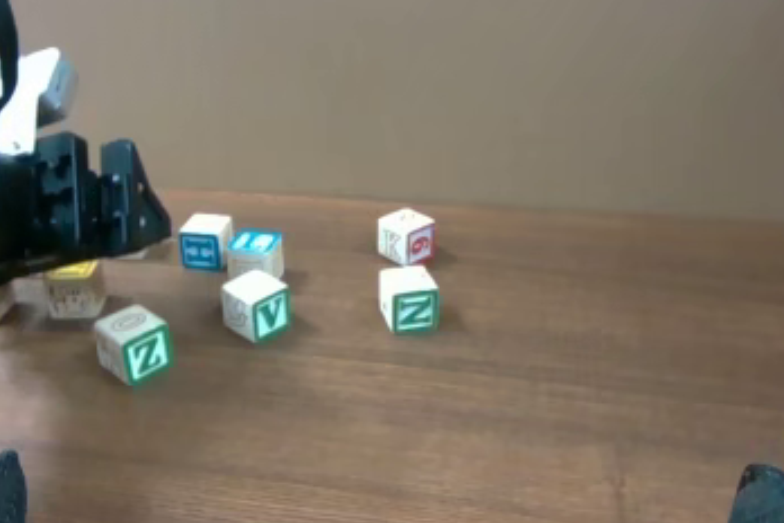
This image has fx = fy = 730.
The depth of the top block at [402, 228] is 20.8 in.
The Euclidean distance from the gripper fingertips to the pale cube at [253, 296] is 14.0 in.
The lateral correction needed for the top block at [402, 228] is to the right.
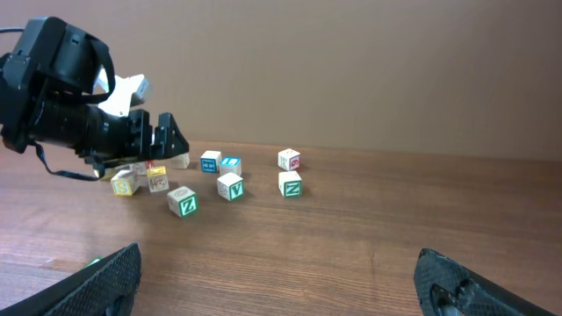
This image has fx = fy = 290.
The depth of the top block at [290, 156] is 20.7 in.
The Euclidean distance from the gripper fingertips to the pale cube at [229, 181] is 14.1 in.
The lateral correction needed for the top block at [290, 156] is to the right.
